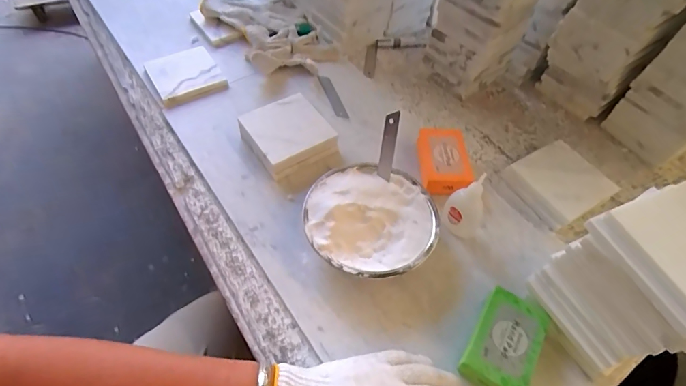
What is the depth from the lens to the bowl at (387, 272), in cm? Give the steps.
Edges: (302, 220), (439, 220)
Actual size across the line of sight ≈ 16.0 cm
Size in the image = 439 − 302 = 137 px
Focal length ≈ 400 px
Distance = focal length × actual size ÷ size in the image = 400 × 16.0 ÷ 137 = 46.7 cm
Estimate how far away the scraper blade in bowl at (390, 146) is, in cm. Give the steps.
Edges: (393, 112), (383, 179)
Actual size across the line of sight ≈ 8.0 cm
Size in the image = √((393 − 383)² + (179 − 112)²) = 68 px
Distance = focal length × actual size ÷ size in the image = 400 × 8.0 ÷ 68 = 47.1 cm
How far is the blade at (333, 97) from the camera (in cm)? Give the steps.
Edges: (322, 75), (343, 118)
Actual size across the line of sight ≈ 7.5 cm
Size in the image = √((343 − 322)² + (118 − 75)²) = 48 px
Distance = focal length × actual size ÷ size in the image = 400 × 7.5 ÷ 48 = 62.5 cm
